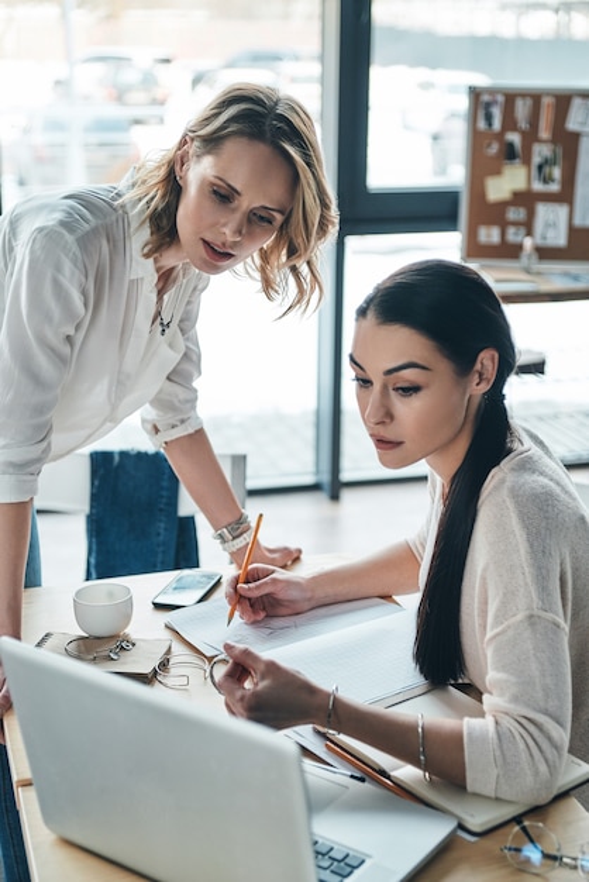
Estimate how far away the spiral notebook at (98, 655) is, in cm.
143.6
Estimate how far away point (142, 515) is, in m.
2.012
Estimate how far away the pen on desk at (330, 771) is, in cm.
117.8
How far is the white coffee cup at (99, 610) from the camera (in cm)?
146.6
